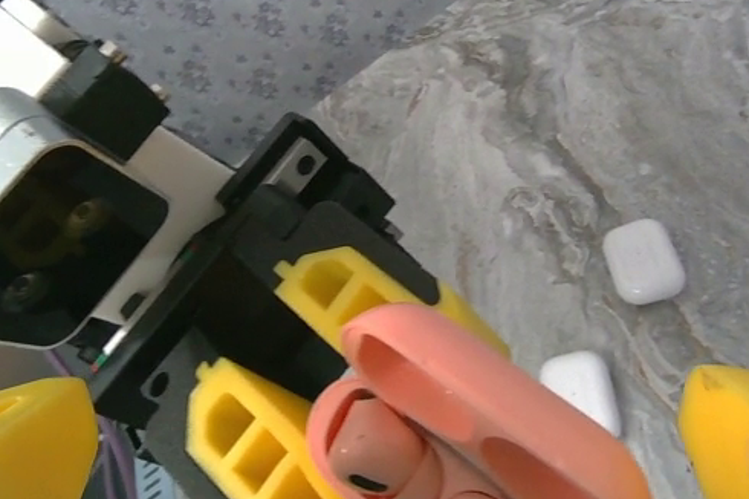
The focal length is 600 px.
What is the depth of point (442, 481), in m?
0.104
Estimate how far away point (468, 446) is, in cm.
10.1
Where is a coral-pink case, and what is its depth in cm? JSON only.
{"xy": [534, 452], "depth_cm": 9.3}
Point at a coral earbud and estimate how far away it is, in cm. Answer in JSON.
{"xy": [381, 456], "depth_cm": 10.2}
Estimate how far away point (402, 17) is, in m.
0.782
